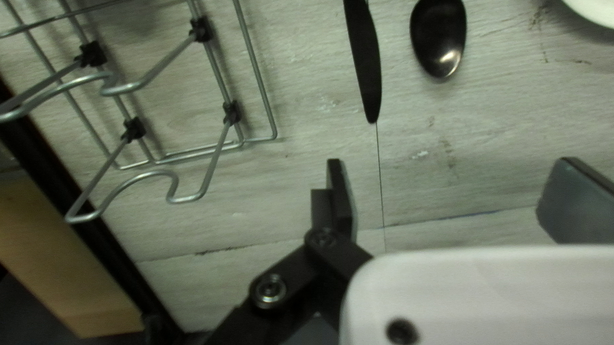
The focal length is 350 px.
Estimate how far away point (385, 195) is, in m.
0.36
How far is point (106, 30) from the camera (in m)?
0.27
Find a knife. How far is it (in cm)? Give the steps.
Location: (366, 63)
Endpoints: (354, 62), (379, 57)
Apparent span = √((379 − 354)² + (62 − 57)²) = 25 px
Real span ≈ 2.1 cm
Depth = focal length × real span ÷ apparent span = 350 × 2.1 ÷ 25 = 29.4 cm
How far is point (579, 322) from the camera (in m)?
0.07
